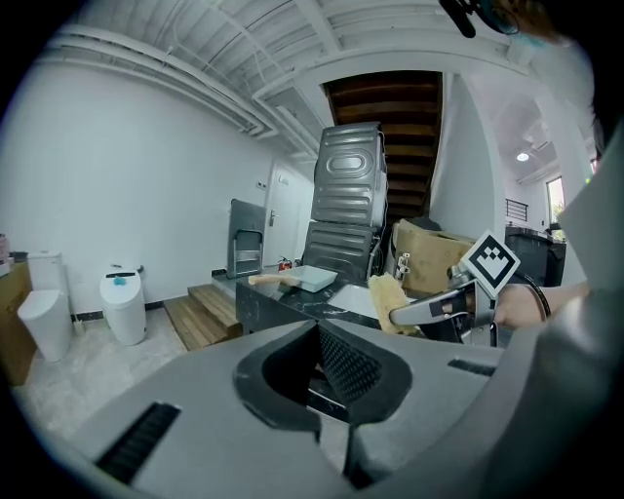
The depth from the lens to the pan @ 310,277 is 0.64 m.
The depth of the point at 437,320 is 0.14 m.
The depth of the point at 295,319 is 0.34 m.
